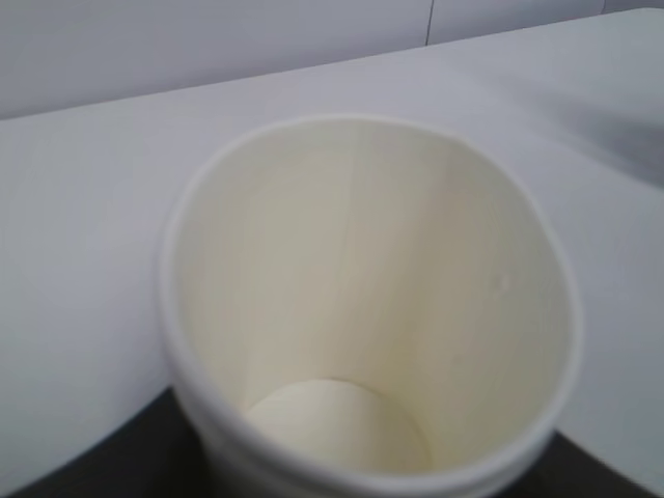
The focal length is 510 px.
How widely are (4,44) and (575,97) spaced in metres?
0.370

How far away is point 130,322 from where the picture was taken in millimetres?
175

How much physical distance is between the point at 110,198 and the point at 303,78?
0.190 metres

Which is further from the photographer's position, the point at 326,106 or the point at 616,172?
the point at 326,106

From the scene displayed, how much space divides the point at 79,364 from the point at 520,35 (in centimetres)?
48.6

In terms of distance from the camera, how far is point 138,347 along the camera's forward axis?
0.167 meters

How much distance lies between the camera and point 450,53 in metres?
0.445

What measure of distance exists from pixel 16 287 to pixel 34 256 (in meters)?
0.018

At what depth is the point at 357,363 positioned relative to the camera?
154mm

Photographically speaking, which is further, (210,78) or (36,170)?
(210,78)

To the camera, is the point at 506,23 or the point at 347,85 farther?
the point at 506,23

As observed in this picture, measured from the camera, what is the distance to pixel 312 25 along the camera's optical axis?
0.393 m

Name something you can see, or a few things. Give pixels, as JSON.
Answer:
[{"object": "cup", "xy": [364, 312]}]

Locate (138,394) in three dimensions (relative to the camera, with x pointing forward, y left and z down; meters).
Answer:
(0.152, 0.057, 0.048)

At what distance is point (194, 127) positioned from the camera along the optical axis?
30.0 centimetres

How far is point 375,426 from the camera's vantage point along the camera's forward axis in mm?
148

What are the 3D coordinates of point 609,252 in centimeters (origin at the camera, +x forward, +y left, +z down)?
(22.3, -12.0, 0.9)

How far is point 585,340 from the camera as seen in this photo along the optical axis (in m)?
0.179
